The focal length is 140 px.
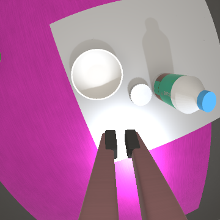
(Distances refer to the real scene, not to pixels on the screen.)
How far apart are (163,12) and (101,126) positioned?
318 mm

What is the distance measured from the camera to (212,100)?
16.0 cm

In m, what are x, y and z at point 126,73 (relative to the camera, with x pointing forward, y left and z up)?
(0.298, -0.037, 0.082)

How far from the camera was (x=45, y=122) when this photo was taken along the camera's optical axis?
12.46 inches

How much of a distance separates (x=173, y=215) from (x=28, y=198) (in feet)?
1.909

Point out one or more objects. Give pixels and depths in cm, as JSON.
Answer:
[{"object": "bowl", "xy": [96, 74], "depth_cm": 29.1}, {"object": "bottle", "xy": [183, 93], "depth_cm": 19.2}, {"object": "cap", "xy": [140, 94], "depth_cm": 29.8}]

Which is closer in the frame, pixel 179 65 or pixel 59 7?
pixel 59 7

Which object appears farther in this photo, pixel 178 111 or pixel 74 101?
pixel 178 111

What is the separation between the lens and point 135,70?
29.8 centimetres

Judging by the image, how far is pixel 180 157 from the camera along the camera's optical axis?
0.381 metres

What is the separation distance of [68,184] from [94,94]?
0.299m

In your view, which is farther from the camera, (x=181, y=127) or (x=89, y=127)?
(x=181, y=127)

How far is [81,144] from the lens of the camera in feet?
1.116

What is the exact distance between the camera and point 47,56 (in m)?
0.274

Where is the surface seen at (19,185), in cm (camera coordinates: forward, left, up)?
(37.7, 32.9, -27.6)

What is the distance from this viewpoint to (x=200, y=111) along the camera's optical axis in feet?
1.116

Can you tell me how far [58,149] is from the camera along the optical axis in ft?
1.117

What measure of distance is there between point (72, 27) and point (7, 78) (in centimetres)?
20.4
